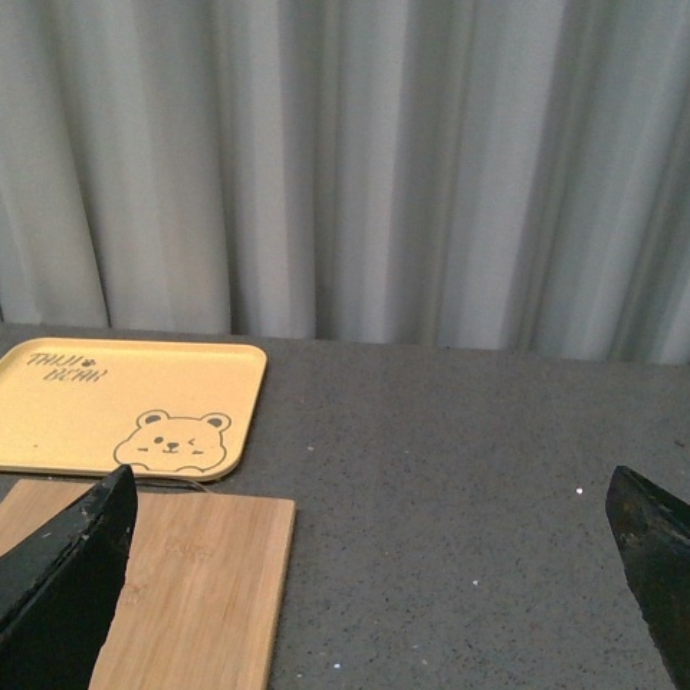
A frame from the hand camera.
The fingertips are 28.3 cm off the table.
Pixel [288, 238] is 13.5 cm above the table.
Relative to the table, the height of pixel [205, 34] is 34.8 cm.
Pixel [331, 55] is 32.8 cm above the table.
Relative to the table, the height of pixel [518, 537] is 0.0 cm.
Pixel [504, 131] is 25.9 cm above the table.
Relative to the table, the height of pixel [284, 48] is 33.6 cm.
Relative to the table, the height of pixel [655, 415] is 0.0 cm.
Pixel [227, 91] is 29.3 cm above the table.
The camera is 35.2 cm above the table.
